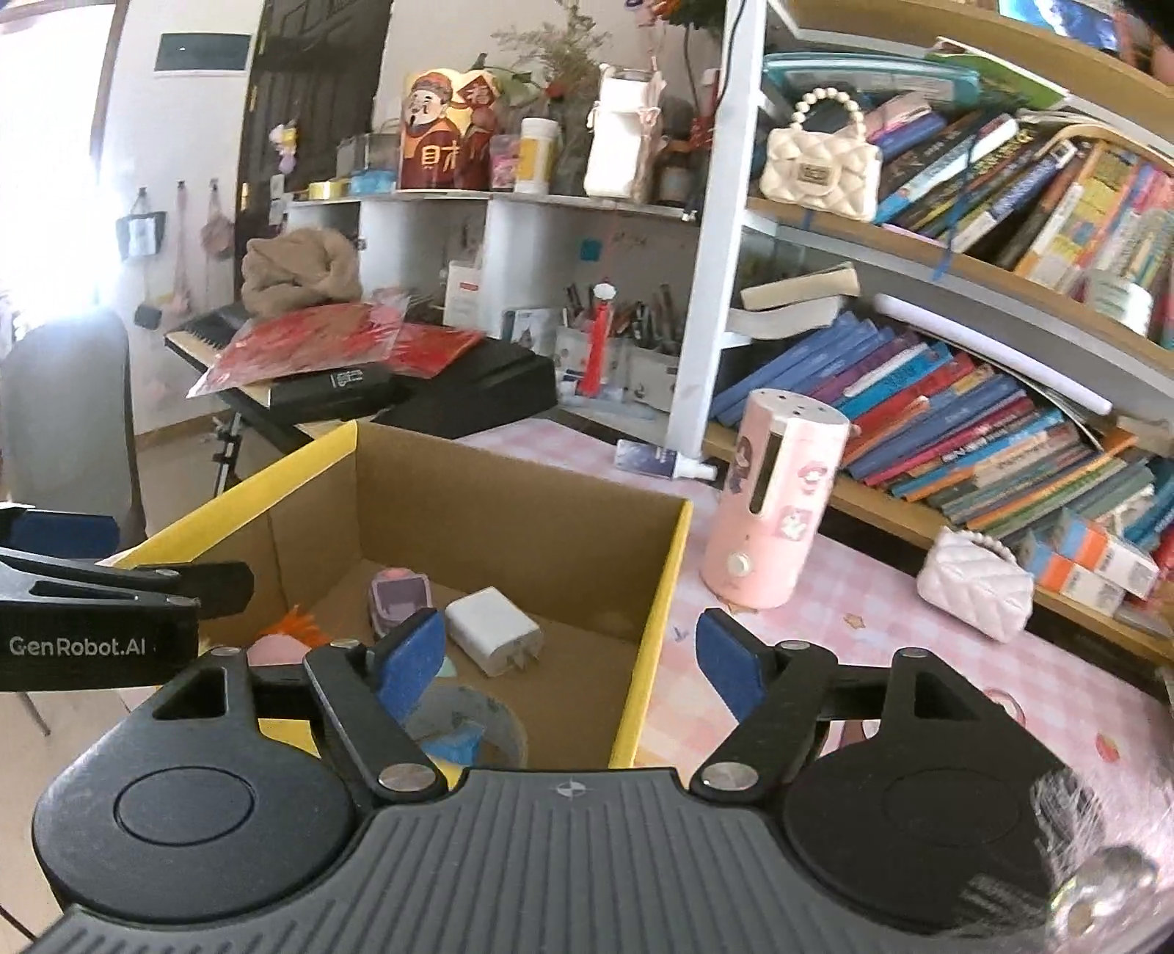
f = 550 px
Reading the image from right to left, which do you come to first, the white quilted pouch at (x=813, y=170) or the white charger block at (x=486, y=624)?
The white quilted pouch.

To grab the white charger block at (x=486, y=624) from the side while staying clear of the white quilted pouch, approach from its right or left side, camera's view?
Left.

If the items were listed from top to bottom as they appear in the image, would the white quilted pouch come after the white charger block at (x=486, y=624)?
No.

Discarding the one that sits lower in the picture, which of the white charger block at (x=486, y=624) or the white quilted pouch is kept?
The white quilted pouch.

